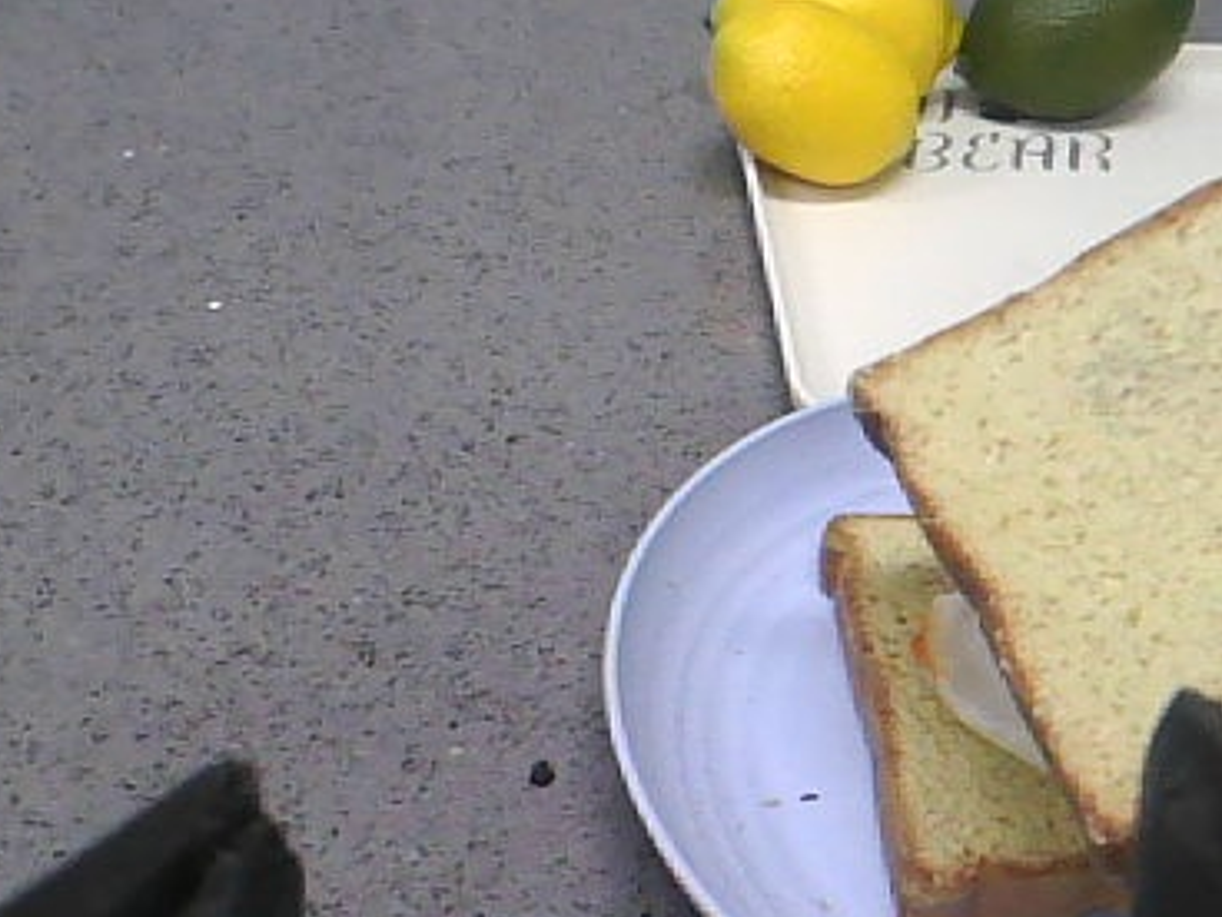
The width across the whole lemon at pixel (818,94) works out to 7.5 centimetres.
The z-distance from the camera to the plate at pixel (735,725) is 36.5 centimetres.
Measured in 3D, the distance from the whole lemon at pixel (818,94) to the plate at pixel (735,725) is 25.2 centimetres.
